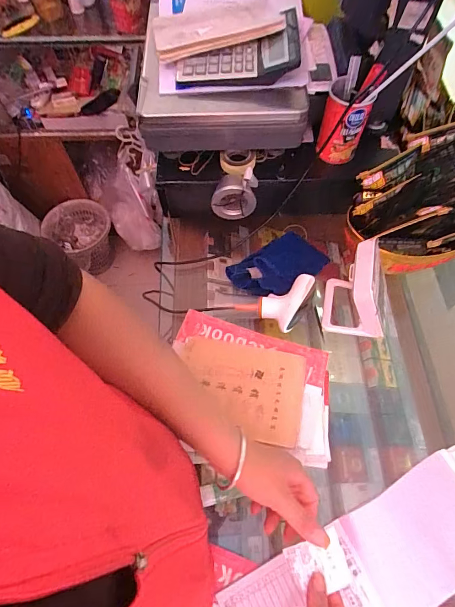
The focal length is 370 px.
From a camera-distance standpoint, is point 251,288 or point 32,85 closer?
point 251,288

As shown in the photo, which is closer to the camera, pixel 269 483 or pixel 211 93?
pixel 269 483

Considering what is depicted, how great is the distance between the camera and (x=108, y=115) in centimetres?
124.1

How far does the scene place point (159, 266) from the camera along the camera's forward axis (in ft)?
2.324

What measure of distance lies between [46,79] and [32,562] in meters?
1.517

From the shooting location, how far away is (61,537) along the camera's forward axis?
0.493ft

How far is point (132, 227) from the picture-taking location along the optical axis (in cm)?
156.1

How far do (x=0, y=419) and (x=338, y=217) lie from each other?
0.680m

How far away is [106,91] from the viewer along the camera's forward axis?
130.7 centimetres

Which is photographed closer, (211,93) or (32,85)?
(211,93)

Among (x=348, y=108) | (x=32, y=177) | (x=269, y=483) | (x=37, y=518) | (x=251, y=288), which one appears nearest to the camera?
(x=37, y=518)

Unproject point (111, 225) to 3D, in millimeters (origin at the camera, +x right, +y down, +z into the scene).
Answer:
(-505, -337, 1593)

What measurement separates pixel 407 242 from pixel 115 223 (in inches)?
51.81

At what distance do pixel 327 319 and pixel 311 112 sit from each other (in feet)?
1.137

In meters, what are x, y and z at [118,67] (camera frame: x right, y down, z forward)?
(-0.377, -0.815, 1.265)

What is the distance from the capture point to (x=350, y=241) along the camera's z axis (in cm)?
57.1

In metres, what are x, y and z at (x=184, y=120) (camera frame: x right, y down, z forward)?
(-0.065, -0.274, 0.547)

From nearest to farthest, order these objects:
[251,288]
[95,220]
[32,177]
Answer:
[251,288] → [32,177] → [95,220]

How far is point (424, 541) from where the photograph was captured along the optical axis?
45.3 cm

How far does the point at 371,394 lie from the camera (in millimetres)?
730

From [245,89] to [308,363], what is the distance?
428 mm

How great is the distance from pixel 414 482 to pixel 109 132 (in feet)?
4.329

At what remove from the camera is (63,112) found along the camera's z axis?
4.050ft
